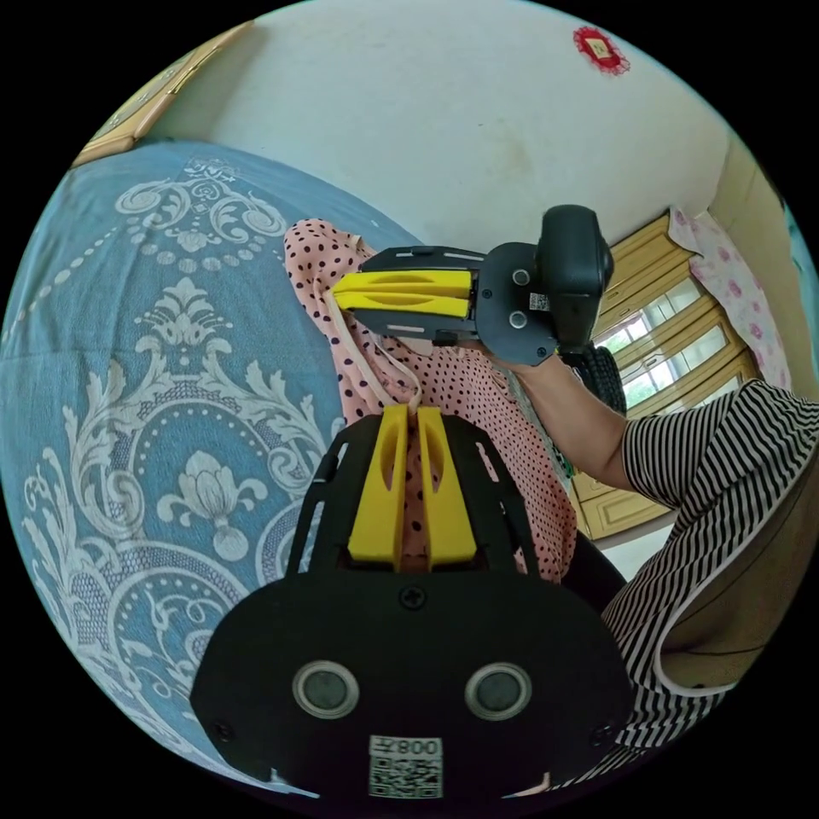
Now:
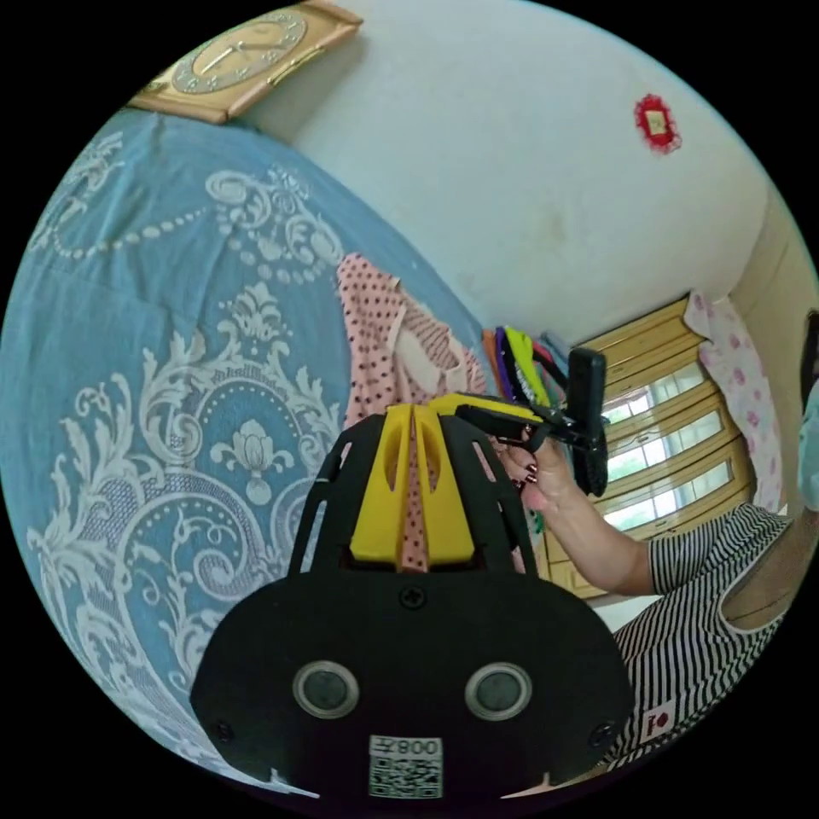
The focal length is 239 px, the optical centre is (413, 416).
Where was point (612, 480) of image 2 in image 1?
[626, 408]
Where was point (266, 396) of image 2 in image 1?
[210, 414]
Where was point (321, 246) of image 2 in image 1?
[256, 221]
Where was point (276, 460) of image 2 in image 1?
[243, 494]
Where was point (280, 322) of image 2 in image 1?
[213, 316]
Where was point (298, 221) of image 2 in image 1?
[224, 204]
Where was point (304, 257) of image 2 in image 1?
[236, 237]
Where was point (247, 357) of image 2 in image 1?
[177, 371]
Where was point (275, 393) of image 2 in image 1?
[222, 406]
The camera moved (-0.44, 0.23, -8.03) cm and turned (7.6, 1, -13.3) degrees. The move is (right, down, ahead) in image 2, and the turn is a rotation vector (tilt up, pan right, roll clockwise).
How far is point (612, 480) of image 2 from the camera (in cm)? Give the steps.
Match in image 1: (626, 408)
Lens distortion: too large to triangulate
Depth ≈ 172.6 cm
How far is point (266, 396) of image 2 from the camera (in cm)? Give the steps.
Match in image 1: (210, 414)
Lens distortion: too large to triangulate
Depth ≈ 23.1 cm
